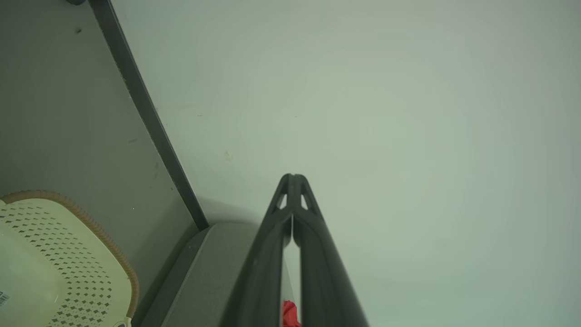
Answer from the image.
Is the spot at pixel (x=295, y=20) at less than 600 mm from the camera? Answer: Yes.
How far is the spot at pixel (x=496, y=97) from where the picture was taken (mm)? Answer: 487 mm.
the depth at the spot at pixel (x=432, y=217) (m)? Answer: 0.706 m.
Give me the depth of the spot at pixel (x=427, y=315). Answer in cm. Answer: 106.5 cm.
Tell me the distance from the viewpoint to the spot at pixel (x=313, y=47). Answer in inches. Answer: 19.0 in.
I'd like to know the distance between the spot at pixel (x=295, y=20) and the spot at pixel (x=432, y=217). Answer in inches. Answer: 27.6 in.
